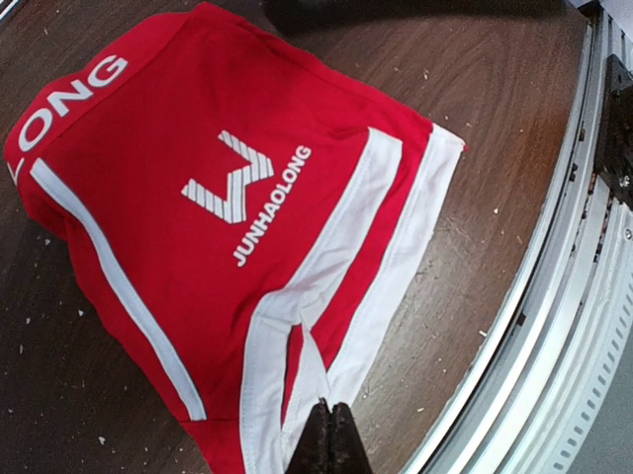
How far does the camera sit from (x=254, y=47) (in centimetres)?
16.5

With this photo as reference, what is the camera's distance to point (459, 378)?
0.574 ft

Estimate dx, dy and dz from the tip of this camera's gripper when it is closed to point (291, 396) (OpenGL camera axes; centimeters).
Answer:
(-1.7, -1.6, -4.7)

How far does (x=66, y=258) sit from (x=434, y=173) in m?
0.210

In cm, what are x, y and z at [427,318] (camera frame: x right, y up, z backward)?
(5.6, -4.0, -17.5)

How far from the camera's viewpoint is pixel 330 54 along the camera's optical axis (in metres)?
0.181

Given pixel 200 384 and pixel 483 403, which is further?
pixel 483 403

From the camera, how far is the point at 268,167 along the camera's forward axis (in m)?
0.149

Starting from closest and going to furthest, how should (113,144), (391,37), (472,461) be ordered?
(113,144)
(472,461)
(391,37)

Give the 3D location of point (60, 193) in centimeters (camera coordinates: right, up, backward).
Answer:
(-11.6, 2.3, -11.3)

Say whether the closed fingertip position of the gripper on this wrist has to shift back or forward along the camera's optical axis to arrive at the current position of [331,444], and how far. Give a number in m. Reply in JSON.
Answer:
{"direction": "back", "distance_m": 0.023}

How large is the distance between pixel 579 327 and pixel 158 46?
0.330 metres

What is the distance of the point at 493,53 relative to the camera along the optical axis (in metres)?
0.208

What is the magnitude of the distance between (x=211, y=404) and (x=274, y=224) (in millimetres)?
86

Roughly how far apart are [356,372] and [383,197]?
0.090m

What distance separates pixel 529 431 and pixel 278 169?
23.6 centimetres

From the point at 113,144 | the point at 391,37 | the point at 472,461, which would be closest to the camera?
the point at 113,144

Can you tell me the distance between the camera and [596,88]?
237 millimetres

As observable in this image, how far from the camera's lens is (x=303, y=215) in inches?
6.01

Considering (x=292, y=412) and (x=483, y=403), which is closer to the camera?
(x=292, y=412)

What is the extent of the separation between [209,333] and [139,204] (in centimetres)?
6.3

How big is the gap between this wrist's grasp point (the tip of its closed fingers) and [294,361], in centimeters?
5.1

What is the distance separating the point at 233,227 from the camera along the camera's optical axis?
14.1cm

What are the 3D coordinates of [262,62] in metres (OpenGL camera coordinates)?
(-0.035, 0.103, -0.165)

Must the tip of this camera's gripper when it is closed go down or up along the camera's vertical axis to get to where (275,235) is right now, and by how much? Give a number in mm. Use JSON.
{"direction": "up", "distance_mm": 57}

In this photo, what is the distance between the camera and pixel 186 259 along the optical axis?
13.2 cm

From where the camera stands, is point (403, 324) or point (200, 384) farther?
point (403, 324)
